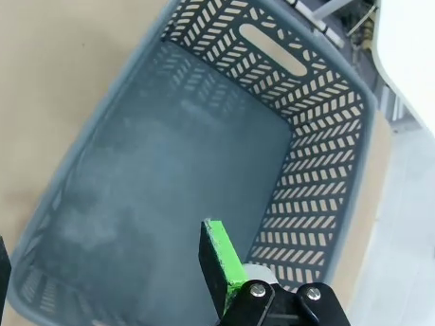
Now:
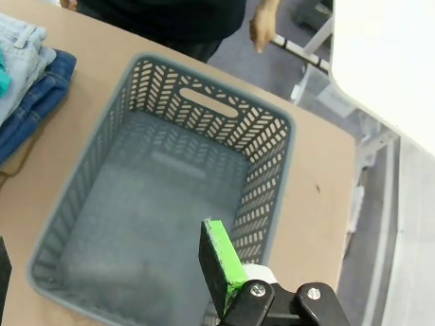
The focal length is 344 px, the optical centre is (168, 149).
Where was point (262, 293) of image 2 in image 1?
on the gripper
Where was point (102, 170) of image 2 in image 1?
[114, 113]
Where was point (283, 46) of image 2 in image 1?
[293, 5]
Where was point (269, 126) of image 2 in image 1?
[338, 98]
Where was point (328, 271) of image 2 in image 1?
[350, 274]
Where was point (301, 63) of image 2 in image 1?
[307, 27]
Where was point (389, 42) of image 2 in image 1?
[426, 32]
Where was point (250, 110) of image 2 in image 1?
[325, 73]
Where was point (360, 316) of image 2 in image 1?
hidden
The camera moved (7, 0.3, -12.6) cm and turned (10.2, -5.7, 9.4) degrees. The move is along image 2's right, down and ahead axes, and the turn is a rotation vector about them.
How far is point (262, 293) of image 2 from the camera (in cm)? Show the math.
Same point in image 1: it moves with the camera, so can't triangulate
Estimated depth ≈ 9.1 cm
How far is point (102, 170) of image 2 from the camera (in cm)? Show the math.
Same point in image 1: (114, 113)
Lens distortion: small
Without the rotation = (114, 113) rotated by (-10.2, 5.7, -9.4) degrees = (149, 181)
Parallax in x = 149 - 102 = 47 px
Pixels from centre = 149 - 168 = -19 px
Depth = (focal length * move right - pixels from centre * move ahead) / parallax = (344 * 7 - (-19) * (-12.6)) / 47 = (2408 - 239.4) / 47 = 2168.6 / 47 = 46.1 cm
